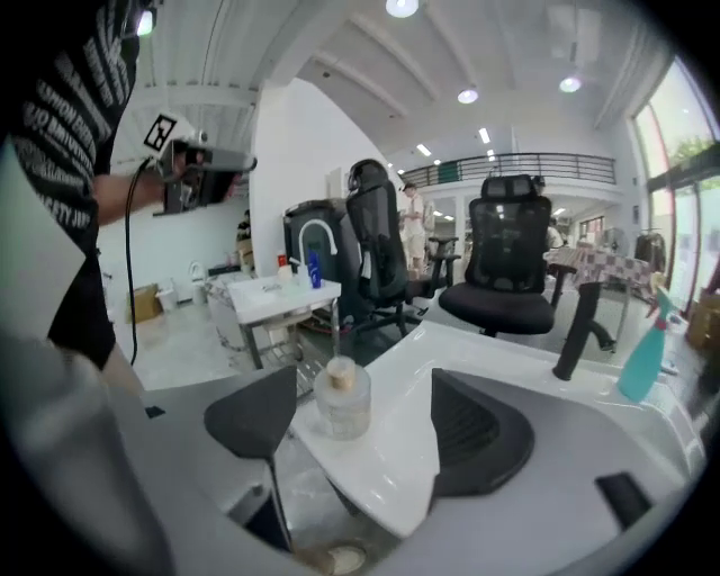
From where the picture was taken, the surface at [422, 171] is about 5615 mm away.
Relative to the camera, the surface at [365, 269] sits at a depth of 1083 mm.
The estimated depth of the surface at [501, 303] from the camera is 641 mm.
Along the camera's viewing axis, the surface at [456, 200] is 5021 mm out.
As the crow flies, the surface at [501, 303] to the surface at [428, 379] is 640 mm.
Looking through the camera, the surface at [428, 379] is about 269 mm away.
